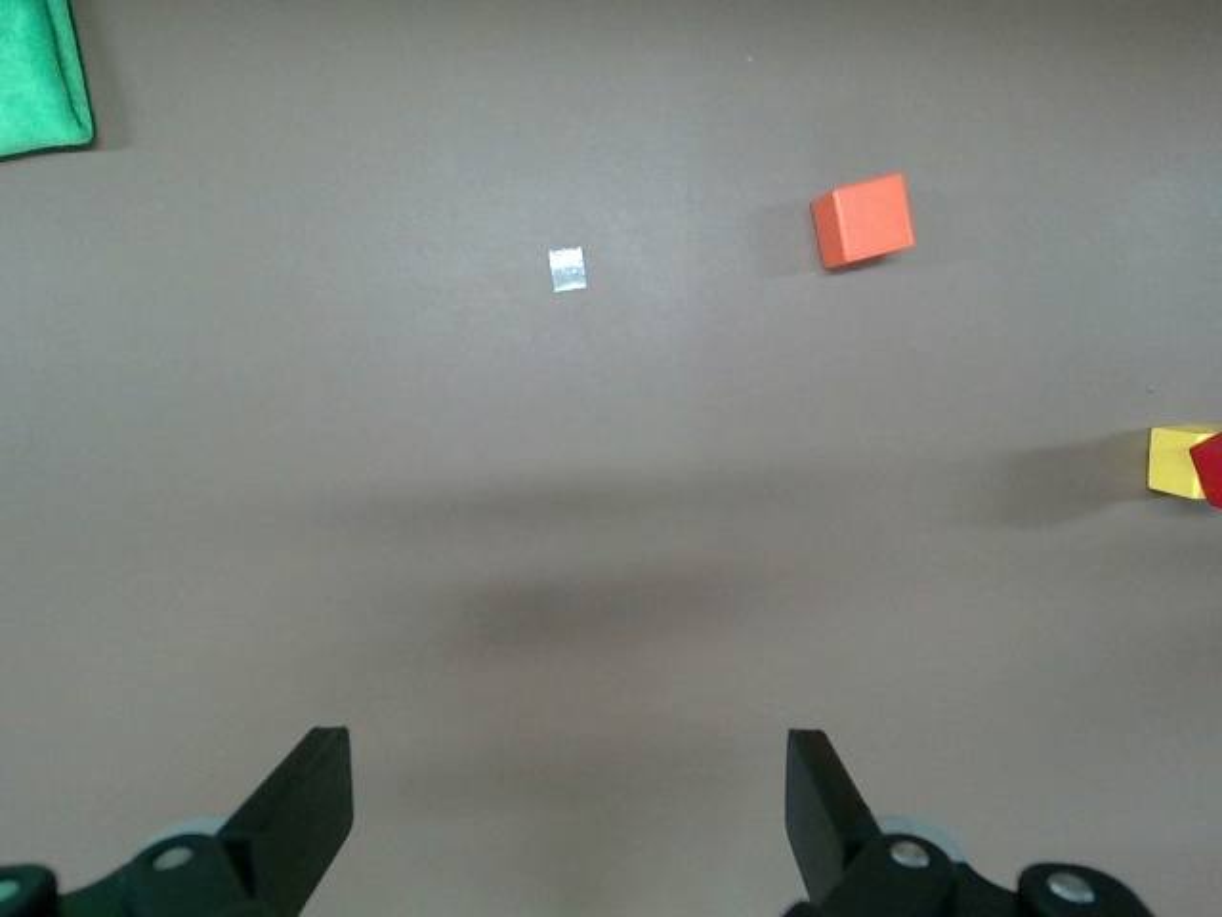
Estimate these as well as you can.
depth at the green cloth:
49.1 cm.
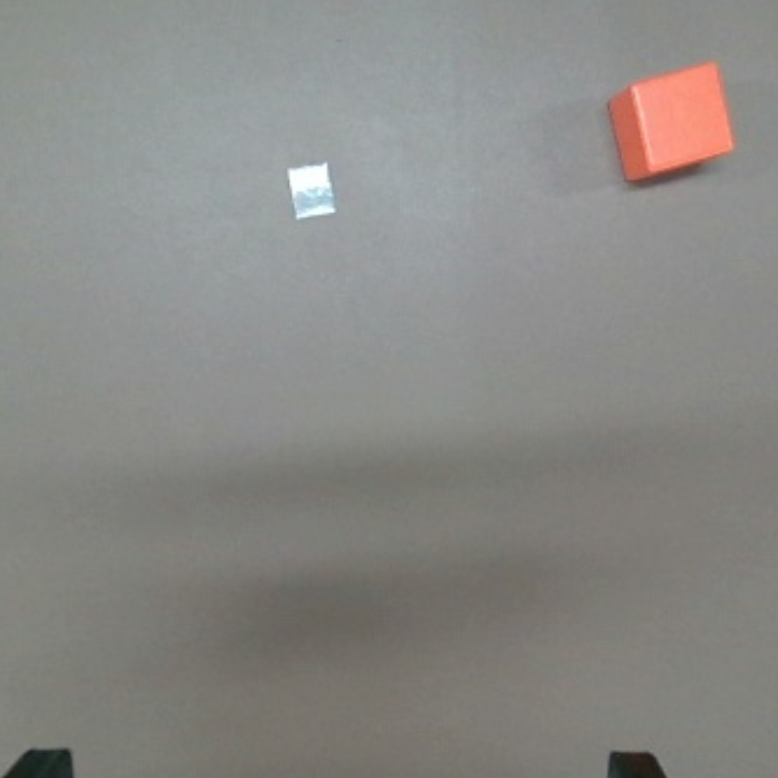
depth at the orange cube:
49.5 cm.
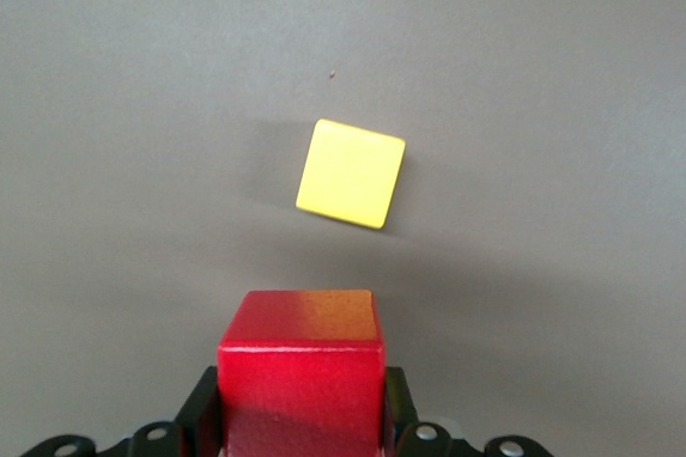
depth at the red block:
13.4 cm.
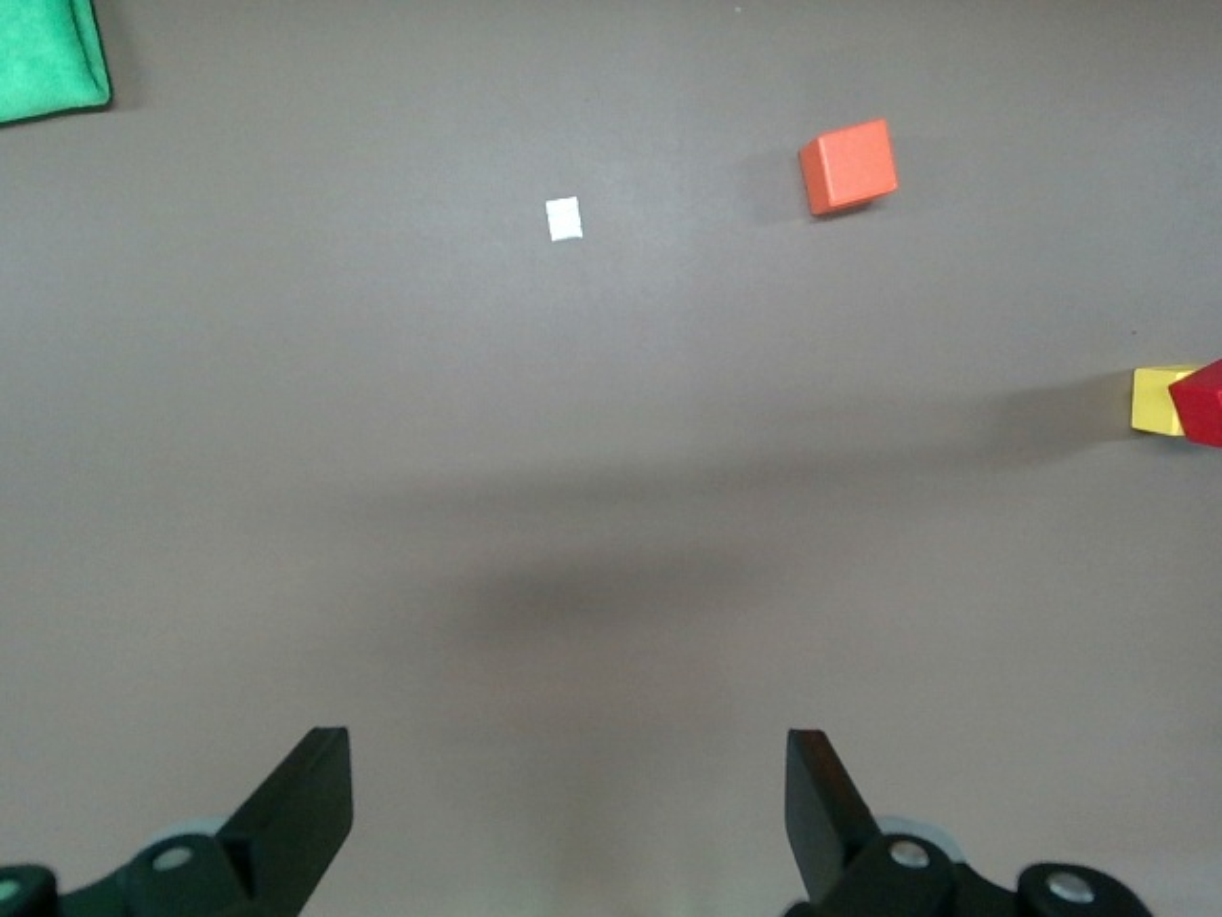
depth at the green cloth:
51.7 cm.
